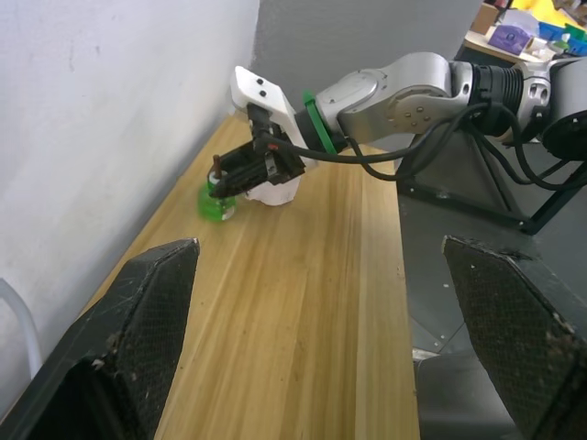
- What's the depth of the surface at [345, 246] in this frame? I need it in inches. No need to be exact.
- I'd estimate 17 inches.
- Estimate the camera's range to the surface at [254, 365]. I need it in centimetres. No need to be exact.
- 30 centimetres.
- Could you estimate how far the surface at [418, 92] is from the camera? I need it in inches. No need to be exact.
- Close to 11 inches.
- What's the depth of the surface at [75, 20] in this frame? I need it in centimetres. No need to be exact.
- 24 centimetres from the camera.
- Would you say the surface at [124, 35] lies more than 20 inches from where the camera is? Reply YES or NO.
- NO
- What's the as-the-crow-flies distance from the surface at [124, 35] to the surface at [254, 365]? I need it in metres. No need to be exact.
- Best guess: 0.30 metres.
